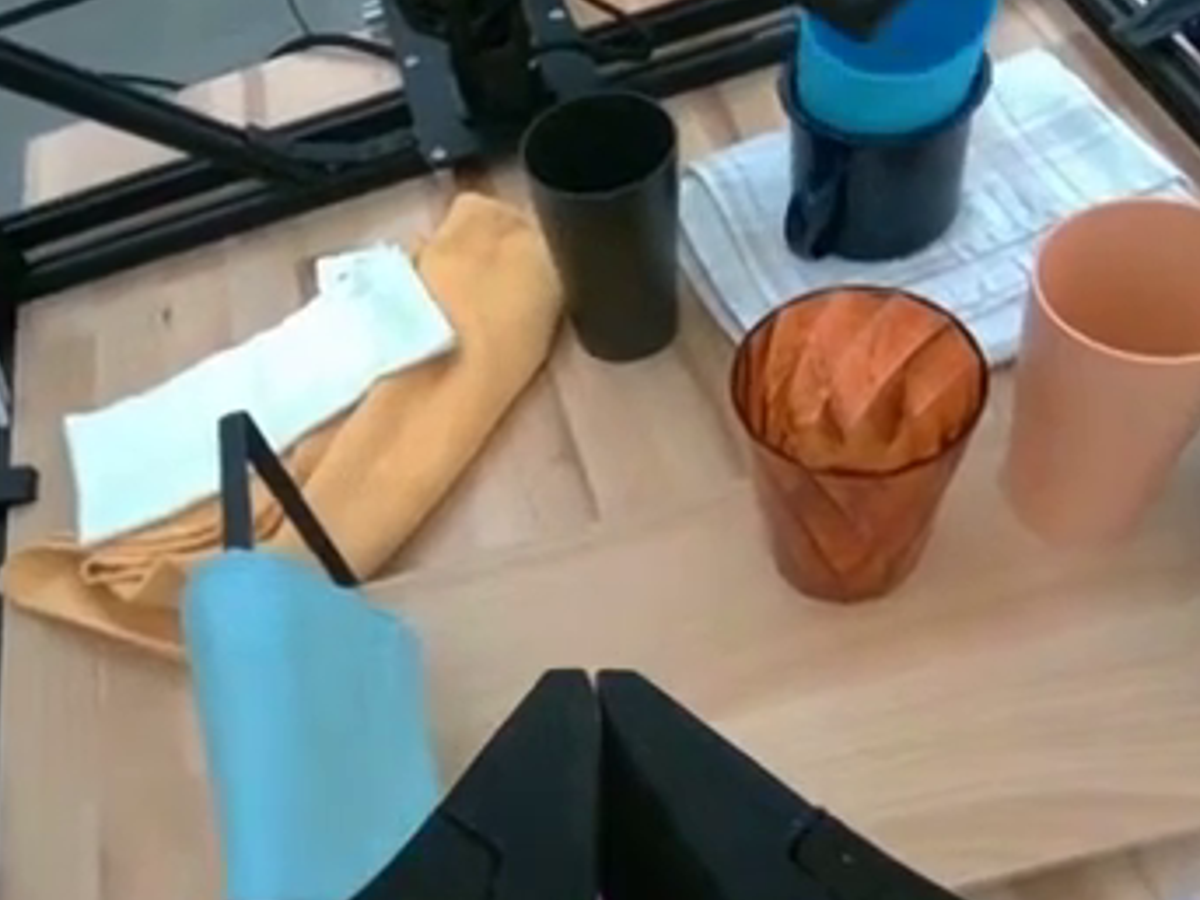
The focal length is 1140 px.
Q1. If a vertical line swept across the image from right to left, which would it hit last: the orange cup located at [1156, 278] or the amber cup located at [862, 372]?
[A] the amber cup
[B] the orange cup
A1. A

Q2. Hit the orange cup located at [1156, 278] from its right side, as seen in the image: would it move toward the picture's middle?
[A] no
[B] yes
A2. B

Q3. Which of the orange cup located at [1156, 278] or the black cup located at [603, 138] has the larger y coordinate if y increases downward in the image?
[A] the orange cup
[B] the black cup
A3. A

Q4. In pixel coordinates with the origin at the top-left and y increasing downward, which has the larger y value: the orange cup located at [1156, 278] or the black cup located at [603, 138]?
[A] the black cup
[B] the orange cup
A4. B

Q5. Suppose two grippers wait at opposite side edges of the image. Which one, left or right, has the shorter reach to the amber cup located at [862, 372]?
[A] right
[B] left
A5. A

